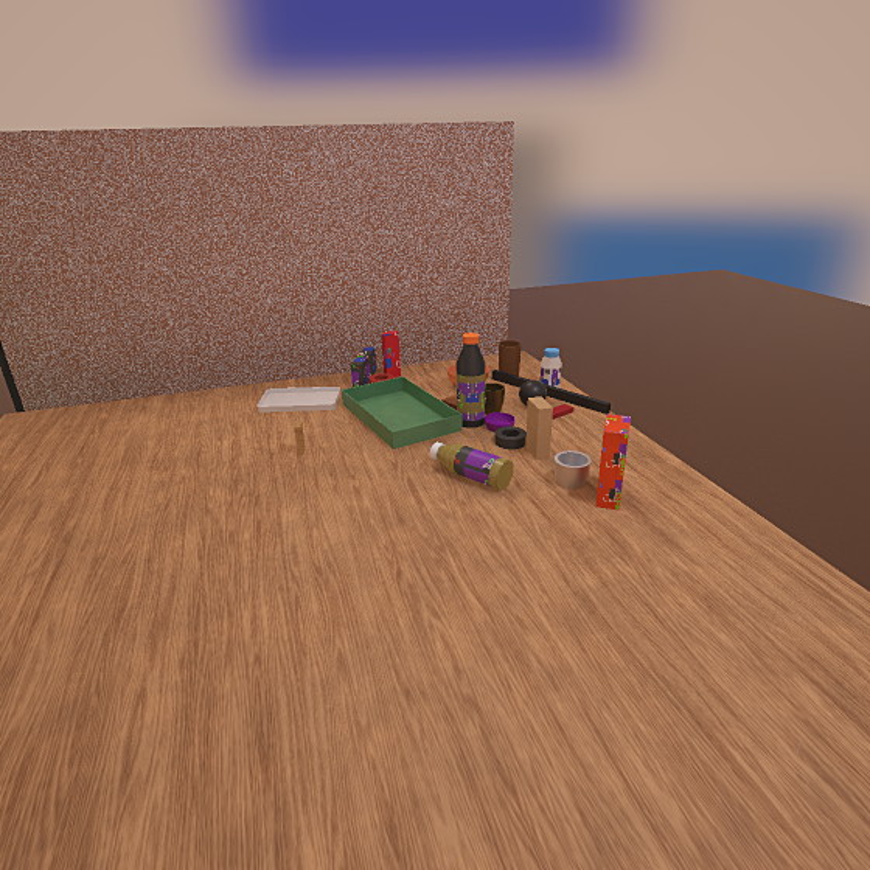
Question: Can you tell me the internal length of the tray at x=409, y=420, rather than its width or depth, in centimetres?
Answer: About 24.1 cm

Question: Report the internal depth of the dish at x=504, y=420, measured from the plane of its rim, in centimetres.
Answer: About 1.6 cm

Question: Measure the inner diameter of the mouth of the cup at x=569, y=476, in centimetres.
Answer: About 4.7 cm

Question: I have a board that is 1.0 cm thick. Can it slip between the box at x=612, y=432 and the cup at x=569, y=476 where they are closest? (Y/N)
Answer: Y

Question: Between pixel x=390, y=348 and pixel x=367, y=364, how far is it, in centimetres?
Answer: About 6.4 cm

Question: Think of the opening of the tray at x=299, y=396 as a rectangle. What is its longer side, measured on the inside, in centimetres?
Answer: About 15.9 cm

